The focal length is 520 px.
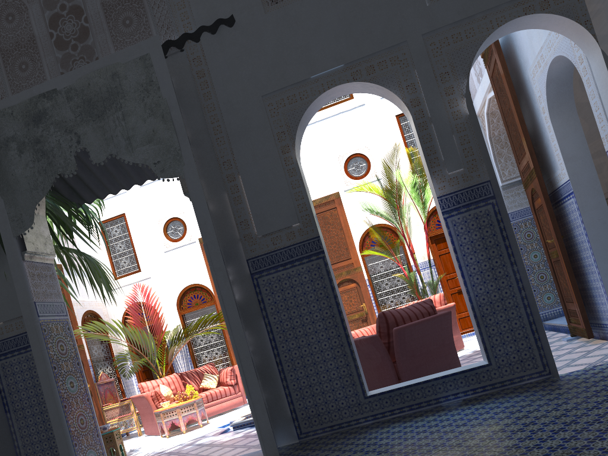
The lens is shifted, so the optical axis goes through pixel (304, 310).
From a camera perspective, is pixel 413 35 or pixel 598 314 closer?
pixel 413 35

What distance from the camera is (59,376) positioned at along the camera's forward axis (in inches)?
119

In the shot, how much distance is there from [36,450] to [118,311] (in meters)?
5.14

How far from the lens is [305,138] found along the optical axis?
7.69 meters

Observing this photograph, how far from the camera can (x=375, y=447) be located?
7.80 ft

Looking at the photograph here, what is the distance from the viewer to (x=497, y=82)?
4249 mm

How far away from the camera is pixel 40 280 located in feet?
10.2

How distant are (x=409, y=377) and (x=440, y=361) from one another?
33cm

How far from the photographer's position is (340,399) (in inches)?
117

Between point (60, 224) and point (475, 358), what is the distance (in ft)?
12.3

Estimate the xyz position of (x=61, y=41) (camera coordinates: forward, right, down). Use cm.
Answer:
(327, -153, -169)

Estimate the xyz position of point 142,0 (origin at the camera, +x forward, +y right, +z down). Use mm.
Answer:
(3176, -984, -1892)

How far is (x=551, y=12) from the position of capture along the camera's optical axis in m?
2.76

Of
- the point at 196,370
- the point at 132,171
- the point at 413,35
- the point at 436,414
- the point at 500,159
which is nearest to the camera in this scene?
the point at 436,414

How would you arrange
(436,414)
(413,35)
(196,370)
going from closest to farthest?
1. (436,414)
2. (413,35)
3. (196,370)

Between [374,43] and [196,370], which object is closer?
[374,43]

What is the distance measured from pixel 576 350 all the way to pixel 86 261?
3616 mm

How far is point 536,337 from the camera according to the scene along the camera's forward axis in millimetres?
2784

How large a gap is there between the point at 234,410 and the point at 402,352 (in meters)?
3.76

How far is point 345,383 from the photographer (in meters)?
2.97

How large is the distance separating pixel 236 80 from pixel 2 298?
2027mm

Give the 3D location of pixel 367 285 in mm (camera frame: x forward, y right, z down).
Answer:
(7534, 916, -360)
